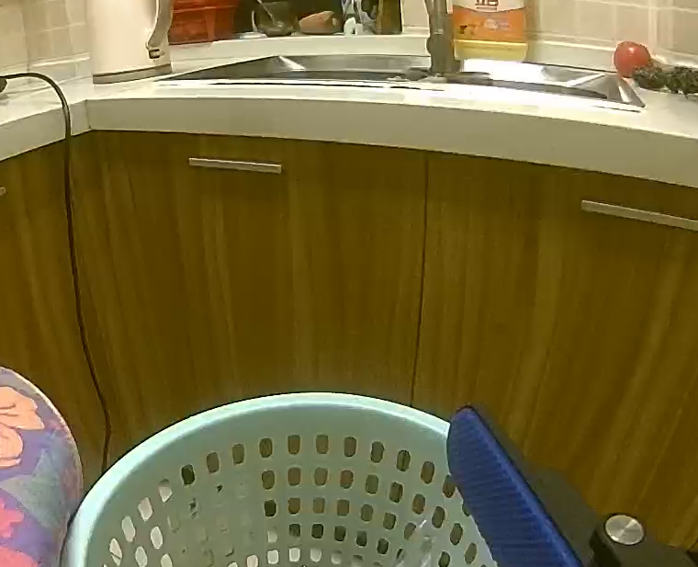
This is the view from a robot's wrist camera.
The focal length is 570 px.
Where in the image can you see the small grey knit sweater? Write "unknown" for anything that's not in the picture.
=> unknown
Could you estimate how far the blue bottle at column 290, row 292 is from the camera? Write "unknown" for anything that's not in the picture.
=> unknown
Ranking the surface at column 536, row 251 and the surface at column 177, row 343 by distance from the camera, which comes out farther?
=> The farther one is the surface at column 177, row 343.
For the log: distance between the surface at column 275, row 515 and the surface at column 604, row 119?
=> approx 47.8 cm
